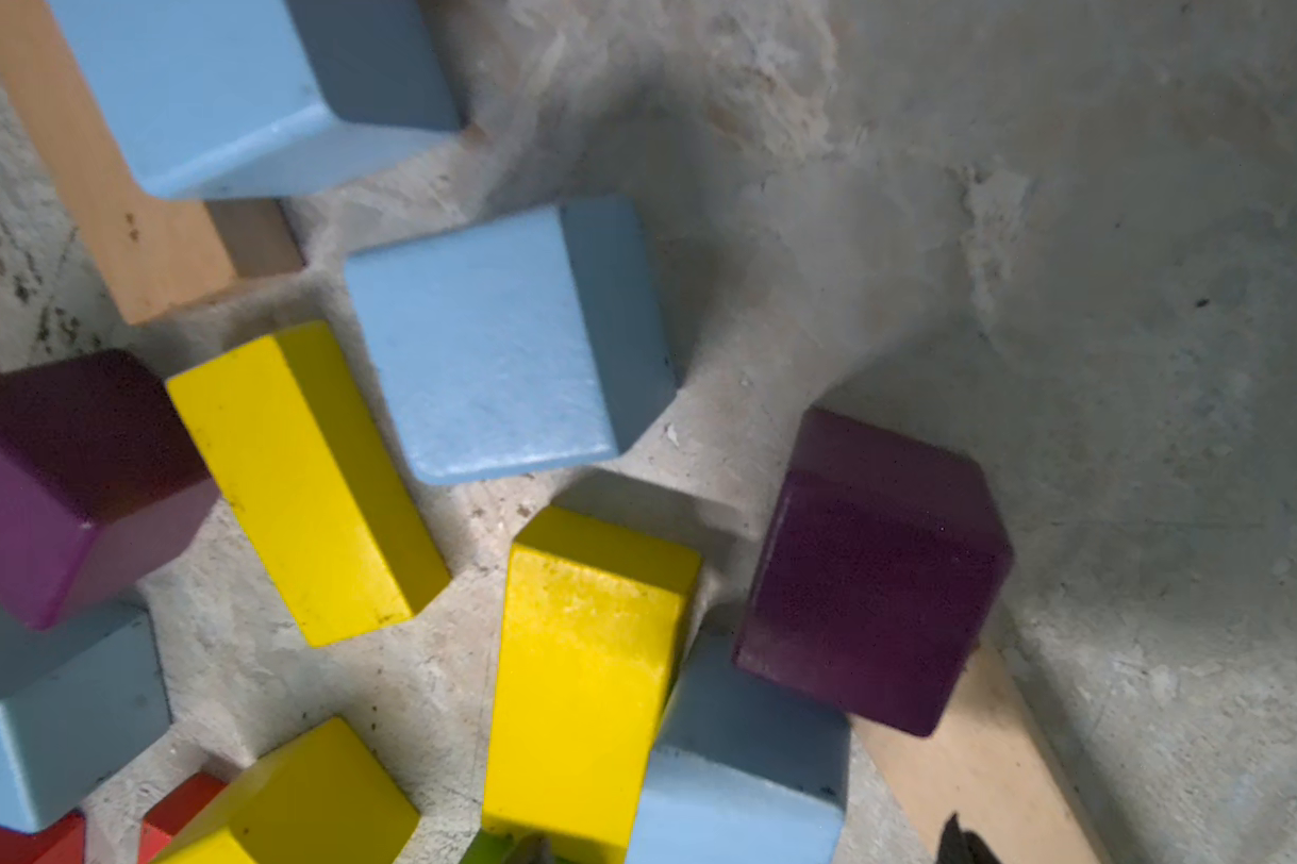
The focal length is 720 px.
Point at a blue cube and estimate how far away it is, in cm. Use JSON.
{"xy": [732, 807], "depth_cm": 10.6}
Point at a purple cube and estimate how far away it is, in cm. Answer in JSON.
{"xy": [877, 569], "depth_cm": 9.0}
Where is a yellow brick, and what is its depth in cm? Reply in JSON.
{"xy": [588, 675], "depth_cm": 12.1}
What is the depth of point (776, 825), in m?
0.106
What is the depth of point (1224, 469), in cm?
10.7
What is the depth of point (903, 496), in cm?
9.1
